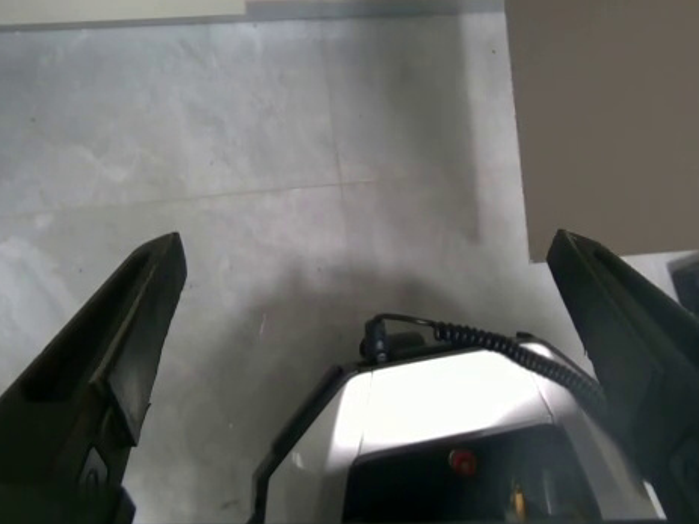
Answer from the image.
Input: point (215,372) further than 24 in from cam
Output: Yes.
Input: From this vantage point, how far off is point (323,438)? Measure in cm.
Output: 53.3 cm.
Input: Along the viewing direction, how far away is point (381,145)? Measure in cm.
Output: 82.0 cm.
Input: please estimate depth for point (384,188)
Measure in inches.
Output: 32.2 in.
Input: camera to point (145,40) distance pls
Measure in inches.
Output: 29.9 in.
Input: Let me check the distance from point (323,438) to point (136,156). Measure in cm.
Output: 51.3 cm.
